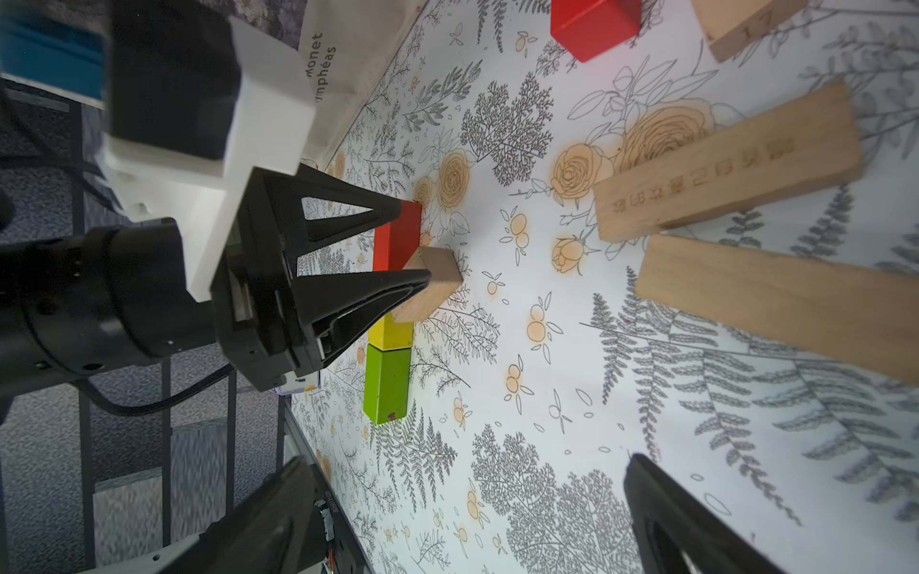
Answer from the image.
Question: Which sits nearest the claw tips: the plain wooden block at (x=790, y=152) or the plain wood block at (x=435, y=259)?
Answer: The plain wooden block

Question: Exercise: find the lateral displacement from the fingertips to the red block at (x=591, y=25). Round it. Spell it out.
Answer: Right five centimetres

Question: Advance the TCP 7 centimetres along its approach direction: would it remain short of the green block at (x=387, y=363)? Yes or no?
Answer: Yes

Question: Which direction and how far sideways to align the fingertips with the green block at (x=387, y=363)? Round it. Spell it out.
Answer: Left seven centimetres

Question: How far must the jaws travel forward to reach the level of the red block at (x=591, y=25)? Round it. Spell it out.
Answer: Eleven centimetres

Question: From the wrist camera's point of view, how high or low is the red block at (x=591, y=25) relative to the gripper's aim? Round it. Spell it out.
Answer: Up twelve centimetres

